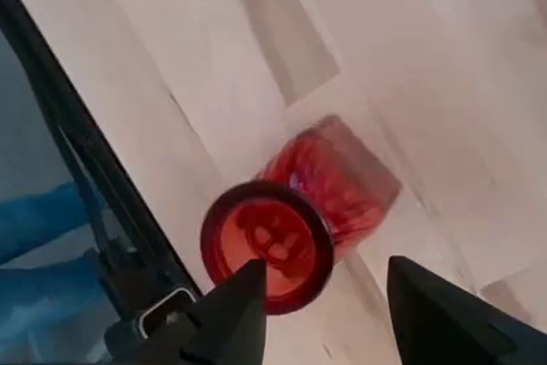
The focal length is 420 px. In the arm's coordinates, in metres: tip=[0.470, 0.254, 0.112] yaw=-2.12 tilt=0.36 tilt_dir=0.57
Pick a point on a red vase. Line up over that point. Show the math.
Red vase: pixel (300, 223)
Spot straight below the gripper: (331, 272)
Error right in the image ≈ -0.008 m
Error up in the image ≈ 0.013 m
Image right, in the arm's axes = (cos(yaw), sin(yaw)) = (cos(-2.12), sin(-2.12)) = (-0.522, -0.853)
Image up, in the arm's axes = (-sin(yaw), cos(yaw)) = (0.853, -0.522)
Move = error right · image right + error up · image up = -0.008 · (-0.522, -0.853) + 0.013 · (0.853, -0.522) = (0.015, 0.000) m
New position = tip + move = (0.470, 0.254) + (0.015, 0.000) = (0.485, 0.254) m
Length of the move = √(0.015² + 0.000²) = 0.015 m
Lined up to begin with (within 0.02 m)? 0.015 < 0.02, so yes
